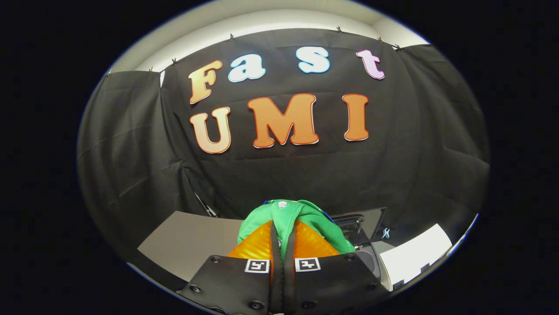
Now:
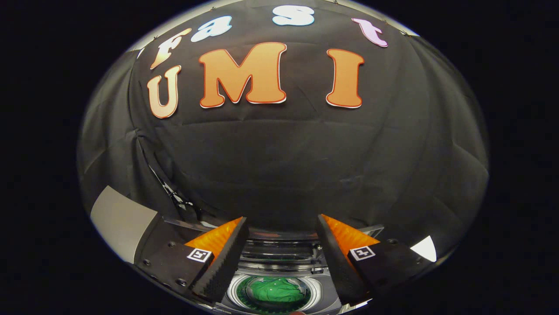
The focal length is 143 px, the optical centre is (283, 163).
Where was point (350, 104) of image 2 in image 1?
[361, 137]
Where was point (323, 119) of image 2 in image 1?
[343, 151]
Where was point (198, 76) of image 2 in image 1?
[248, 120]
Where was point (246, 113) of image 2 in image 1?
[290, 152]
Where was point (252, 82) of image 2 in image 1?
[294, 128]
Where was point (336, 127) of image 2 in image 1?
[353, 155]
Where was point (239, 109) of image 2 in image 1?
[285, 148]
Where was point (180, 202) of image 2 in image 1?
hidden
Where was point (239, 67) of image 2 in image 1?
[284, 115]
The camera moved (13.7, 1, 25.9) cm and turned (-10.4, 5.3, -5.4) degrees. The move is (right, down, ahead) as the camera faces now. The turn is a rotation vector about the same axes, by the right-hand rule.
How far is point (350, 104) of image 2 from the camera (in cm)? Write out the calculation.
In image 1: (361, 137)
Lens distortion: too large to triangulate
Estimated depth ~ 51.5 cm
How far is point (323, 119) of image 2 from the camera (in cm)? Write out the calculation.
In image 1: (343, 151)
Lens distortion: too large to triangulate
Estimated depth ~ 56.3 cm
